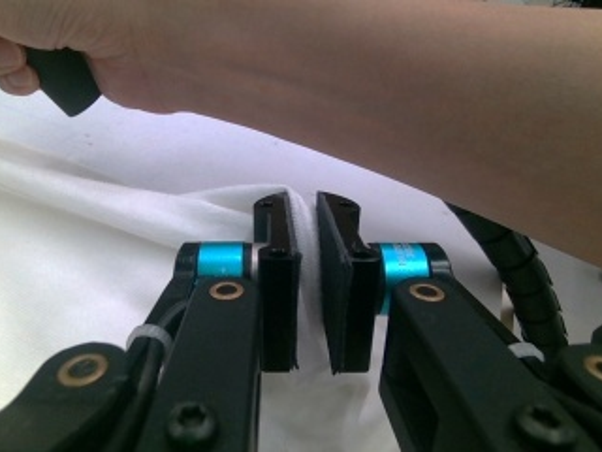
Operator: What distance separates the point at (x=162, y=428) from the camera? Round it.
Robot: ~0.05 meters
Operator: What distance separates the point at (x=320, y=136) from the camera? Round it.
Robot: ~0.15 meters
Operator: What distance separates the point at (x=89, y=100) from the camera? Round it.
Robot: ~0.18 meters
Operator: What distance separates the point at (x=418, y=53) from the camera? Round it.
Robot: ~0.12 meters
